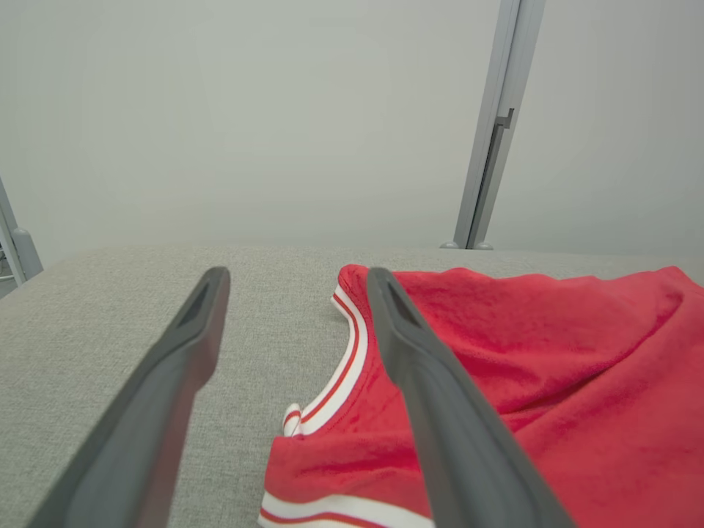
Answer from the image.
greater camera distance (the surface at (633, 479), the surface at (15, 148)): surface at (15, 148)
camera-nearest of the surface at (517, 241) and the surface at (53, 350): surface at (53, 350)
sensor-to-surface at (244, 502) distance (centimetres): 18.1
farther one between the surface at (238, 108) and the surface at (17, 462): surface at (238, 108)
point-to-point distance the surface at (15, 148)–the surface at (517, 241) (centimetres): 108.3
